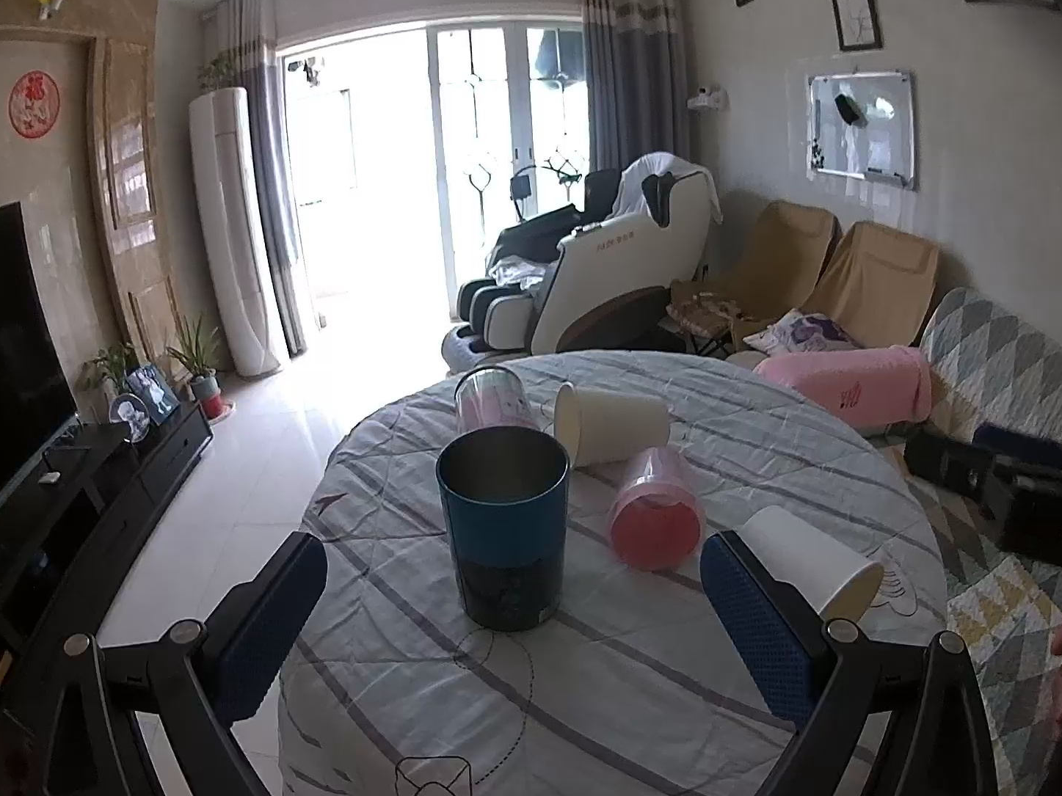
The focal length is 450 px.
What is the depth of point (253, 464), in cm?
156.2
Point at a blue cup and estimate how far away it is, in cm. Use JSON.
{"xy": [501, 527], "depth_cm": 19.7}
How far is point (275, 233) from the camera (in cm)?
224.1
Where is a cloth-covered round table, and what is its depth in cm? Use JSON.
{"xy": [668, 728], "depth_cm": 17.3}
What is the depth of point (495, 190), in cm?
258.8
